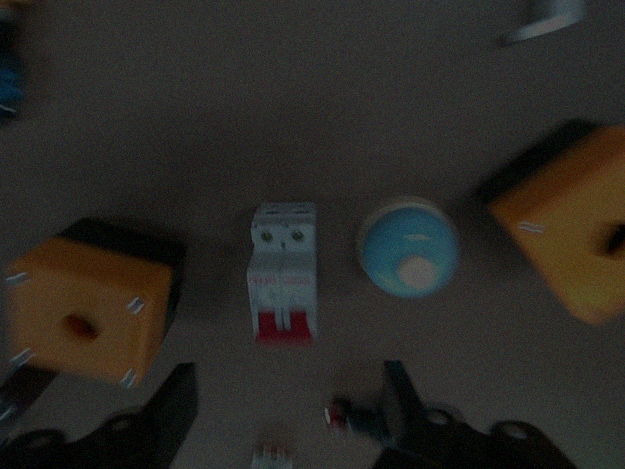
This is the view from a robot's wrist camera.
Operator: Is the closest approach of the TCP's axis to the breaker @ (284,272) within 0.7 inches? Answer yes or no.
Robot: no
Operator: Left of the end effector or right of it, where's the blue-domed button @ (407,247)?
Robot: Hmm, right.
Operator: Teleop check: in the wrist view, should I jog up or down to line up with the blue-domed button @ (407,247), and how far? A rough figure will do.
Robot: Shift 2 inches up to line up.
